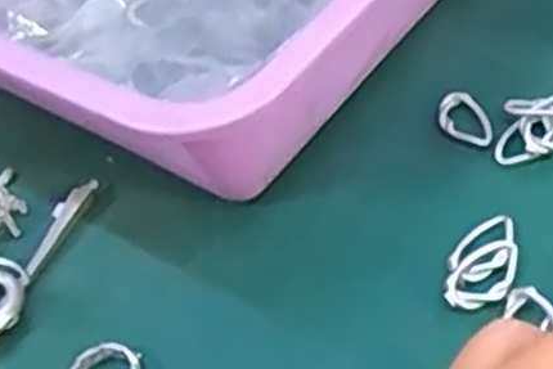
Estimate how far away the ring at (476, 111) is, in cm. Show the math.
Endpoints: (465, 92), (465, 142)
Real size ≈ 2.1 cm
Size in pixels = 142 − 92 = 50 px
Focal length ≈ 920 px
Depth = focal length × real size / size in pixels = 920 × 2.1 / 50 = 38.6 cm
